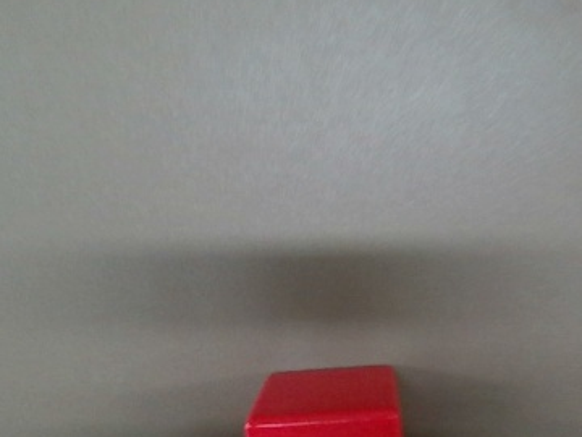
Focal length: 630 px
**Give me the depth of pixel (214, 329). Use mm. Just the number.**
244

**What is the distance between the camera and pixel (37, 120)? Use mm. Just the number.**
245

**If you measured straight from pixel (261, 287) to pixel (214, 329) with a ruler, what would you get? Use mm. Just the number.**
25

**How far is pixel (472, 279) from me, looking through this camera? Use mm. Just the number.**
231

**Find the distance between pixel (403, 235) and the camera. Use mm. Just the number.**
233

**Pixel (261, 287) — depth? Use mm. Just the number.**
240

